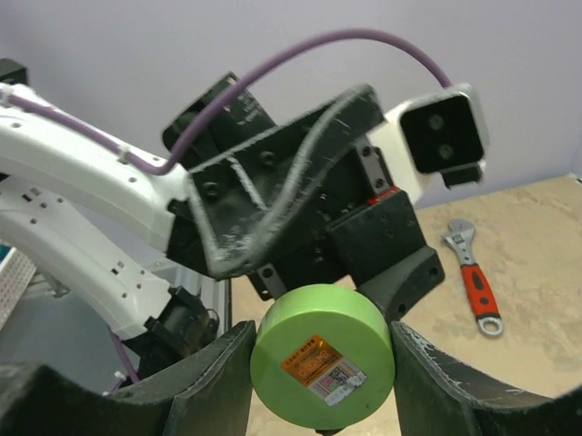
> Camera distance of pixel (x=368, y=379)? Roughly is fine.
approximately 12 cm
> Which has the larger distance to the camera, pixel (x=547, y=219) or pixel (x=495, y=326)?
pixel (x=547, y=219)
> Which is closer to the camera if you compare pixel (x=252, y=350) and pixel (x=532, y=293)?
pixel (x=252, y=350)
> Pixel (x=487, y=111) is how far from the camera? Roughly is fine.
approximately 69 cm
